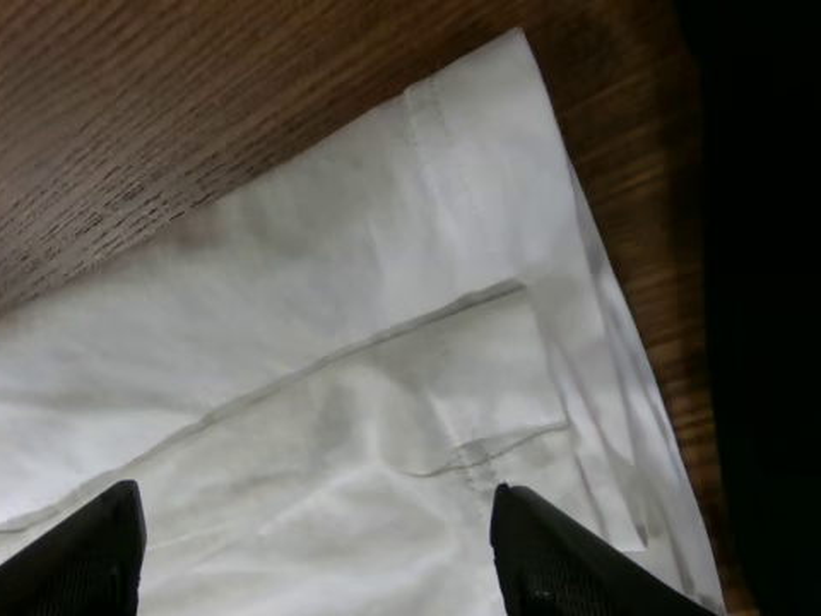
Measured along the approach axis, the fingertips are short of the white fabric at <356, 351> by 5 centimetres.
